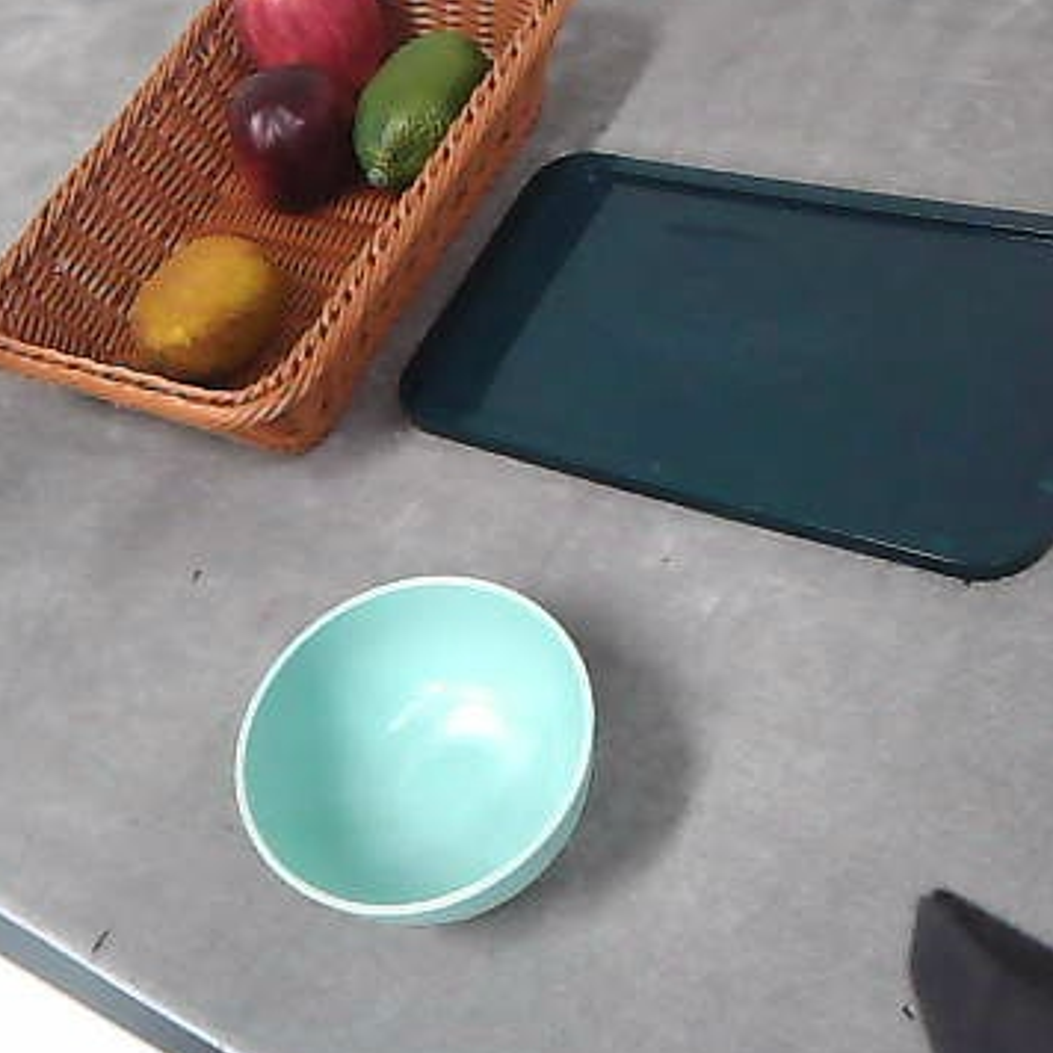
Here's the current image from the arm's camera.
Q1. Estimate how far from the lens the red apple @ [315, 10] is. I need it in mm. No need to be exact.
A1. 624 mm

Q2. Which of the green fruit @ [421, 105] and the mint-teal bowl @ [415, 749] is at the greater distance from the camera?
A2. the green fruit

